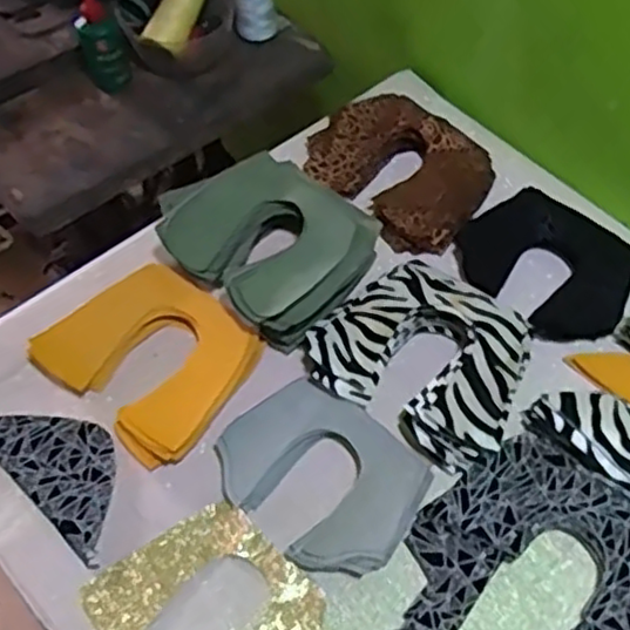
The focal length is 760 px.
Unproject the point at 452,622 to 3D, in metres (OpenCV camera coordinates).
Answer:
(0.097, 0.216, 0.524)

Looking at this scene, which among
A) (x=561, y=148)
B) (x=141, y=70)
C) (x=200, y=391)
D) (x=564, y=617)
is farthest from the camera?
(x=141, y=70)

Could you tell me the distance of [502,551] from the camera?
542mm

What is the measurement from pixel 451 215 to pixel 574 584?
0.346 m

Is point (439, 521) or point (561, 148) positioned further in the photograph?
point (561, 148)

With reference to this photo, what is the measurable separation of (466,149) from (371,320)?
23.1 cm

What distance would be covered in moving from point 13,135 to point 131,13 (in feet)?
0.579

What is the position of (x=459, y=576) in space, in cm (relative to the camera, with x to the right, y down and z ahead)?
(10.5, 18.9, 54.1)

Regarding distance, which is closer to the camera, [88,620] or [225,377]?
[88,620]

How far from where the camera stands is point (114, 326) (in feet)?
2.189

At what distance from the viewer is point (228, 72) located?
86.2cm

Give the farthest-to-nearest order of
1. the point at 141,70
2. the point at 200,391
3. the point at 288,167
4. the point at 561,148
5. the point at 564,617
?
the point at 141,70 → the point at 561,148 → the point at 288,167 → the point at 200,391 → the point at 564,617

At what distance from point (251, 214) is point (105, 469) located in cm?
24.7

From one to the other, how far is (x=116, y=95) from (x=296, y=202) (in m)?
0.302

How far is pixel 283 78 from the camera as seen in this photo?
85.6cm

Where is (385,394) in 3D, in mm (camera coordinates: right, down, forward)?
(66, 74, 705)

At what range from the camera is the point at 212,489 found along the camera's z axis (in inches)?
23.39

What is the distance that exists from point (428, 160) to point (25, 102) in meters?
0.437

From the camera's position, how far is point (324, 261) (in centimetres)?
65.6

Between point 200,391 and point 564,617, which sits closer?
point 564,617

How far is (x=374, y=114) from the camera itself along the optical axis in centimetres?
76.0

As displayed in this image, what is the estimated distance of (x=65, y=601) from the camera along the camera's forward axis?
0.559m

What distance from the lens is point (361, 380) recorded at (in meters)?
0.603
